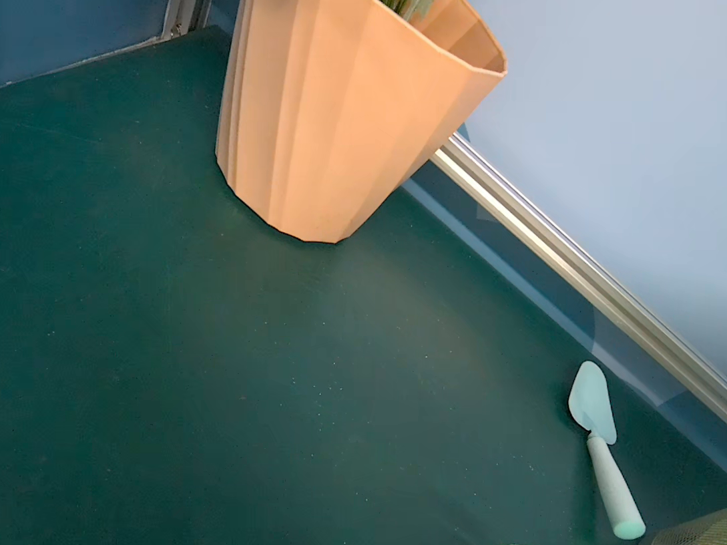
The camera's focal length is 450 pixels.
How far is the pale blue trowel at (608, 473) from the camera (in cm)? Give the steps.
Actual size ≈ 17.8 cm
Edges: (580, 367), (626, 539)
Size in pixels = sqrt((626 - 580)^2 + (539 - 367)^2) = 178 px
Distance = focal length * actual size / size in pixels = 450 * 17.8 / 178 = 45.0 cm
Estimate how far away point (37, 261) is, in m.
0.264
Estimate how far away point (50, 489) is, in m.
0.213
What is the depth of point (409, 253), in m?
0.464
